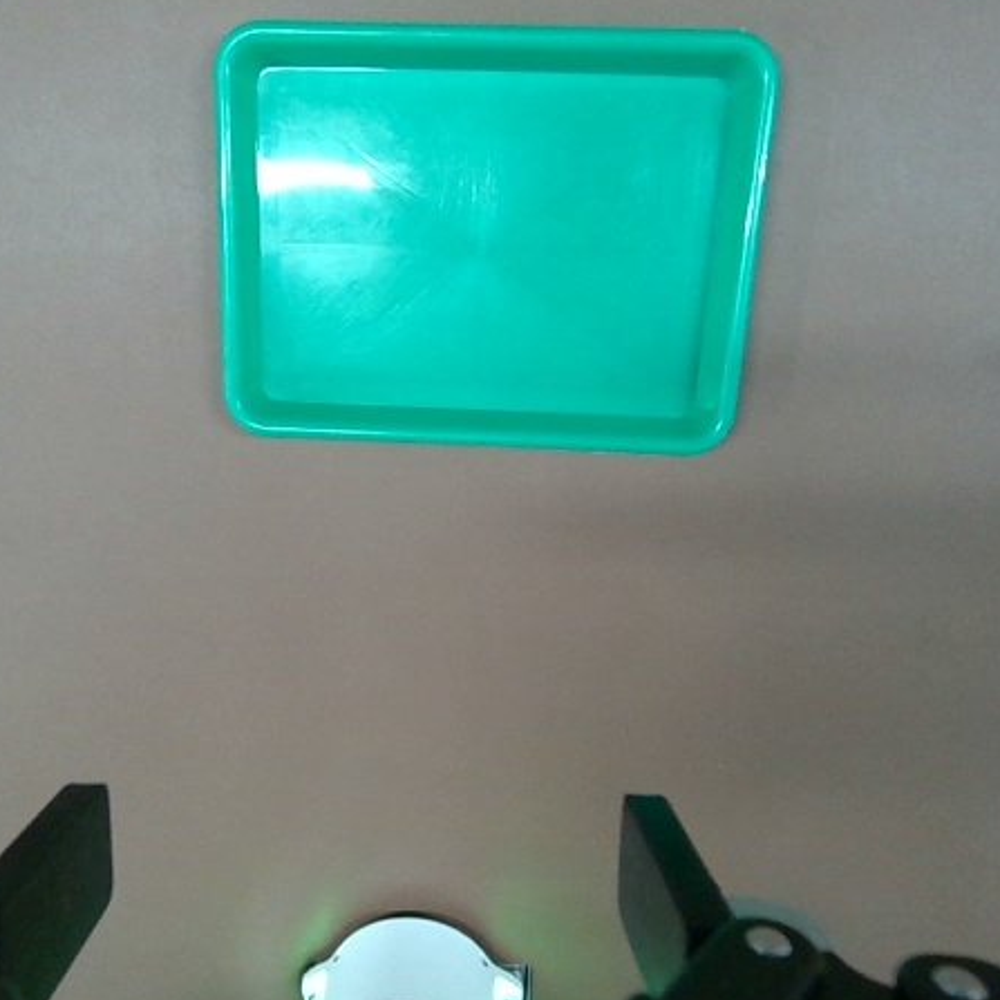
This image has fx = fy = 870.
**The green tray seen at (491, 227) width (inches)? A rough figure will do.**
About 13 inches

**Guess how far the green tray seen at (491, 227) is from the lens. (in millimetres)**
About 563 millimetres

